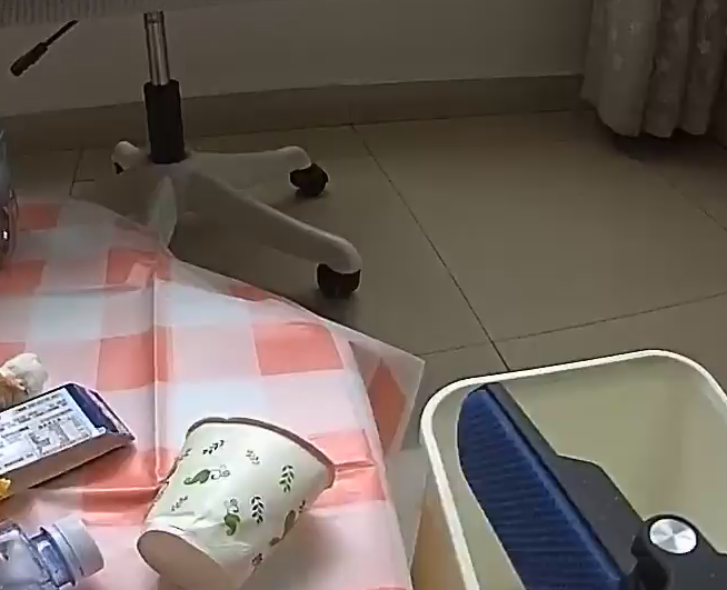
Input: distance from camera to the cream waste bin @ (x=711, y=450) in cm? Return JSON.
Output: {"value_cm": 44.0}
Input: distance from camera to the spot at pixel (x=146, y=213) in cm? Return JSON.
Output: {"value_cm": 89.5}
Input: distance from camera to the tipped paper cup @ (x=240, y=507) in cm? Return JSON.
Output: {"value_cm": 30.3}
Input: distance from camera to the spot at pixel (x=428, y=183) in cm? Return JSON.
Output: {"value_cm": 127.7}
